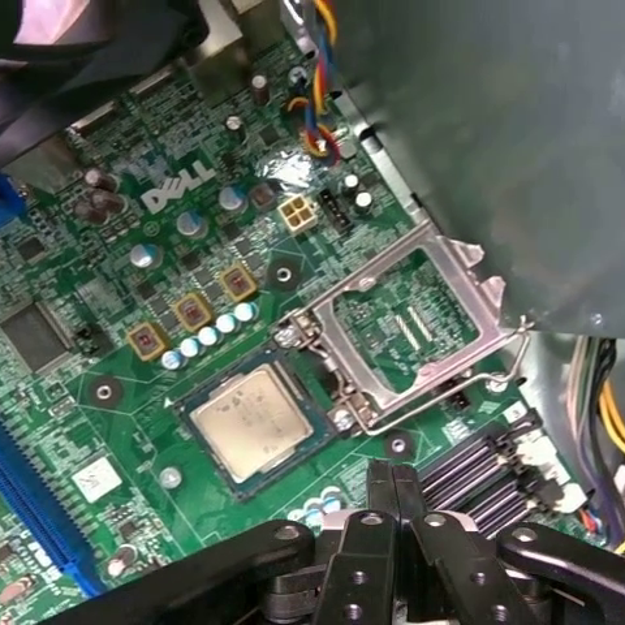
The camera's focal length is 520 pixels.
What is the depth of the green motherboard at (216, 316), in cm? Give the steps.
True size ≈ 15.9 cm
Opposite edges: (15, 441), (398, 204)
Size in the image = √((398 - 15)² + (441 - 204)²) = 450 px
Distance = focal length · true size / size in the image = 520 · 15.9 / 450 = 18.4 cm
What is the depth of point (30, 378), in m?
0.178
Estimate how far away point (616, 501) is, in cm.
19.0
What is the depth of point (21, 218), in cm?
17.6
